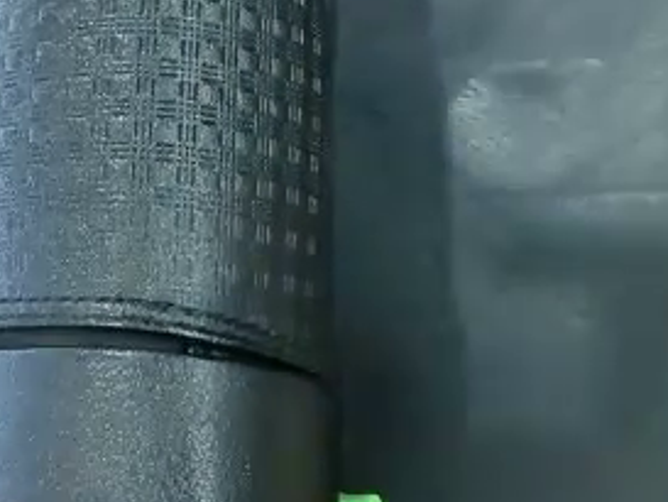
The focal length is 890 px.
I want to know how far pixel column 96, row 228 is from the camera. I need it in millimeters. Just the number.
106
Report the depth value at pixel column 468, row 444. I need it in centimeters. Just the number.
24.1
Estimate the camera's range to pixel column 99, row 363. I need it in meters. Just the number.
0.103
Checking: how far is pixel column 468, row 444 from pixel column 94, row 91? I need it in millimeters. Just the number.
167
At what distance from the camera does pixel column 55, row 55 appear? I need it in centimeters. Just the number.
10.9
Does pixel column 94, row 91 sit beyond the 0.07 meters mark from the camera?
yes
